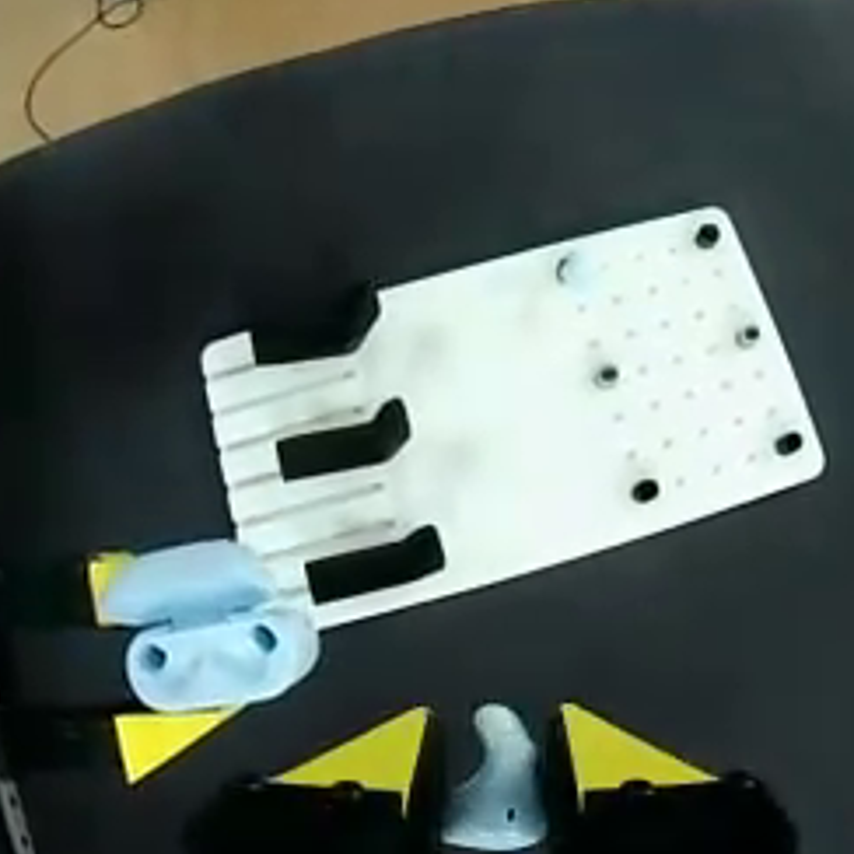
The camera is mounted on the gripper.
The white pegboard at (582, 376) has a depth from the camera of 37 cm.
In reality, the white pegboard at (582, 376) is 16 cm wide.
